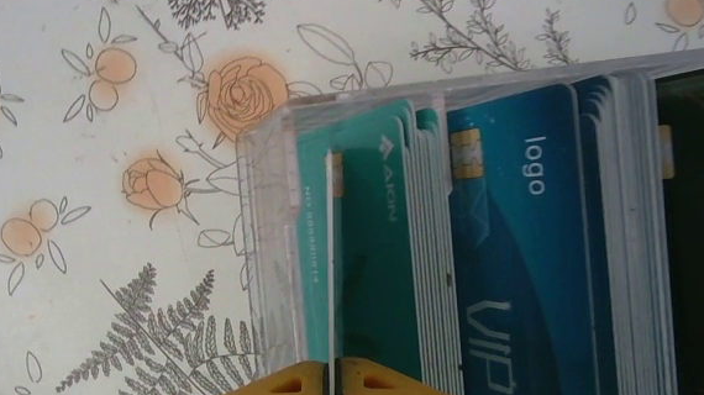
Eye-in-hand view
The vertical direction in the image that takes the gripper away from the floral cloth seen at (110, 45) is down.
In the image, the sideways direction toward the floral cloth seen at (110, 45) for the gripper is left.
